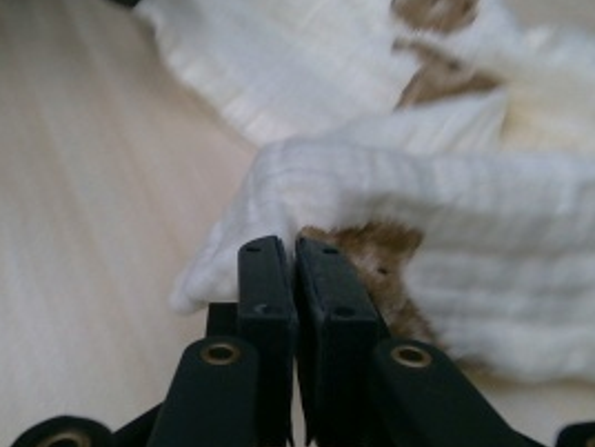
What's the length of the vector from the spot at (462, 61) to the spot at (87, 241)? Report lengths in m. 0.160 m.
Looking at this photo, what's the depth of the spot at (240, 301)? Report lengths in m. 0.077 m.
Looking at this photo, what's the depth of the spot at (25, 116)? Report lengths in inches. 7.9 in.
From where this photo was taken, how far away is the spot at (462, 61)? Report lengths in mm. 199 mm.
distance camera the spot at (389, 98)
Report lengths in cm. 20.4 cm.
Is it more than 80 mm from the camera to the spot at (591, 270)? Yes.
